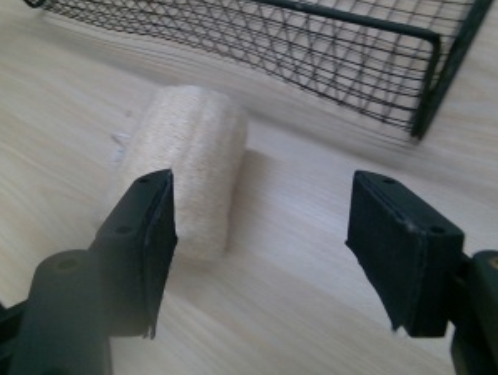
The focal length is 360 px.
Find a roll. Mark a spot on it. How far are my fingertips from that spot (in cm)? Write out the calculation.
Where the fingertips would meet: at (258, 195), depth ≈ 11.2 cm
Roll: at (189, 164), depth ≈ 16.5 cm
Forward = object depth - fingertip depth = 16.5 - 11.2 = 5.3 cm
Right of the fingertips ≈ -2.7 cm
Down from the fingertips ≈ -1.0 cm
Straight-line distance = sqrt(forward^2 + right^2 + down^2) = sqrt(5.3^2 + (-2.7)^2 + (-1.0)^2) = 6.0 cm
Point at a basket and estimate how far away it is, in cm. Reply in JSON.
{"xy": [311, 30], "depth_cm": 23.7}
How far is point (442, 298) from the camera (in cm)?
7.2
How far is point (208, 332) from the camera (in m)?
0.187
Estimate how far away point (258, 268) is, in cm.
19.3
